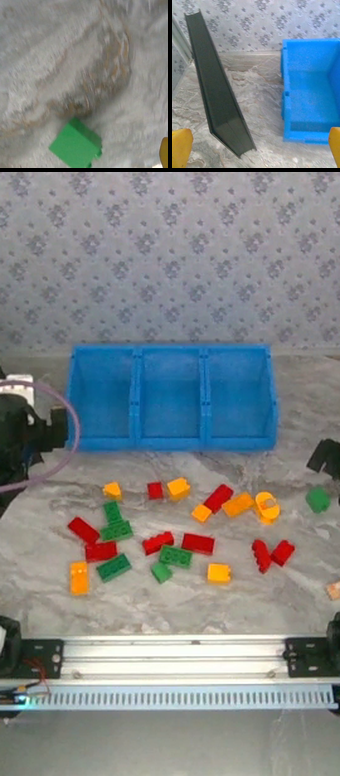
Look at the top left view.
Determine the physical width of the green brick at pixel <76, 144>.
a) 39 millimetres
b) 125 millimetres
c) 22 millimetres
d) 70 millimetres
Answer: a
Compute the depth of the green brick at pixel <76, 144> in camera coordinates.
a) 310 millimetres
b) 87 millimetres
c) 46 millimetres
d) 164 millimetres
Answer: d
